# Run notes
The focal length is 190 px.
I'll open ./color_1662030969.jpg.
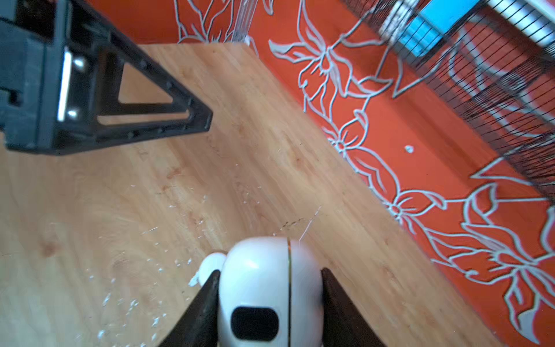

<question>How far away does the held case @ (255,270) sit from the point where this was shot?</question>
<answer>76 mm</answer>
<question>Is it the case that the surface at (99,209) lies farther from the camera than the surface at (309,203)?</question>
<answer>no</answer>
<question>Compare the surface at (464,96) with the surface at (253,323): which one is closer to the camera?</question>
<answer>the surface at (253,323)</answer>
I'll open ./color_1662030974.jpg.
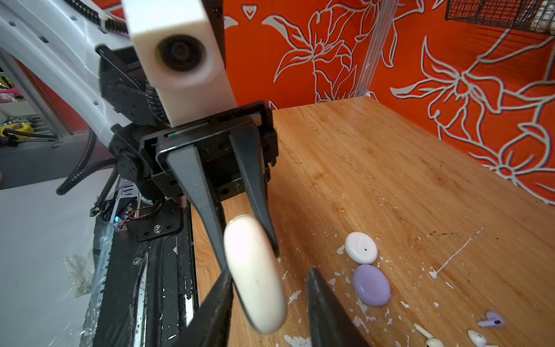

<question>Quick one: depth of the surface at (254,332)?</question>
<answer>243 mm</answer>
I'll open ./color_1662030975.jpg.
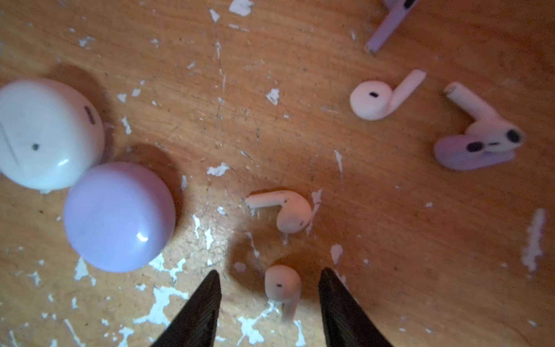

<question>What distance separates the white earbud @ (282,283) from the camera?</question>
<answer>93 mm</answer>
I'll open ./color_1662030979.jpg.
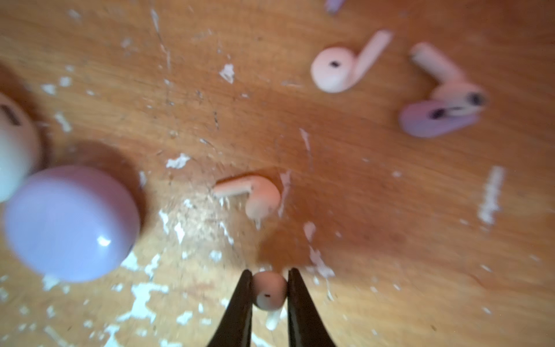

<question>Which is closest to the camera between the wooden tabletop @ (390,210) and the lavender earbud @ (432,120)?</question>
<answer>the lavender earbud</answer>
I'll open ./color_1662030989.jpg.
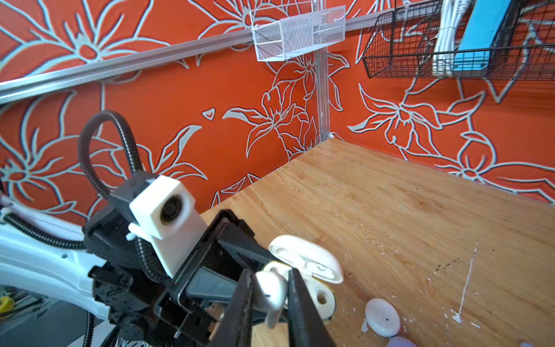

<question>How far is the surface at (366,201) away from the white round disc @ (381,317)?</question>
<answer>279 mm</answer>
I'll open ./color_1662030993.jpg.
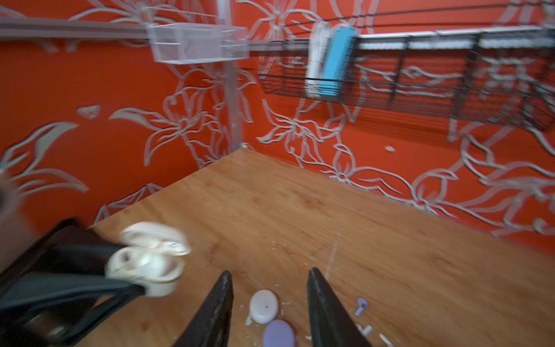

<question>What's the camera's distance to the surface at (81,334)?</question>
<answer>155 mm</answer>
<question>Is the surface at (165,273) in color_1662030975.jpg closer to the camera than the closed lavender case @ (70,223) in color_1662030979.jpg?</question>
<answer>no</answer>
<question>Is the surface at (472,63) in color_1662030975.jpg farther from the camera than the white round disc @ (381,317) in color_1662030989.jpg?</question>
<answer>no</answer>
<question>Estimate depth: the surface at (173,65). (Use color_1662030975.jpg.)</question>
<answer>99 mm</answer>
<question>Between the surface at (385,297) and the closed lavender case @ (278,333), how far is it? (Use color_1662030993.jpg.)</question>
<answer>207 mm</answer>
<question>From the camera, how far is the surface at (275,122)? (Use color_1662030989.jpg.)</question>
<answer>755 mm</answer>
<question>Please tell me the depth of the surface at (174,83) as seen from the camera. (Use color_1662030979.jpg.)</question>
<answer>86 mm</answer>
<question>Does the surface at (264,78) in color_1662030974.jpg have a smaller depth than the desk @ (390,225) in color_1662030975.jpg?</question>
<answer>no</answer>
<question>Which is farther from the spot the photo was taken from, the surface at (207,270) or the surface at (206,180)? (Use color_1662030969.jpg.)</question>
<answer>the surface at (206,180)</answer>
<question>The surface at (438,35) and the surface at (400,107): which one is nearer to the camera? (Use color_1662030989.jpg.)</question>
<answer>the surface at (438,35)</answer>
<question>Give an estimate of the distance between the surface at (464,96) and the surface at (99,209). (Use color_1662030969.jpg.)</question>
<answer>651 mm</answer>
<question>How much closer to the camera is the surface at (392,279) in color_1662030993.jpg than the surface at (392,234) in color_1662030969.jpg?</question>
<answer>126 mm</answer>
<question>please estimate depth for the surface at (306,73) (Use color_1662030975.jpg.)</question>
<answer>93 mm</answer>
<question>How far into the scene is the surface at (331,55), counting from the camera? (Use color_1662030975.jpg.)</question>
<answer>92 mm</answer>
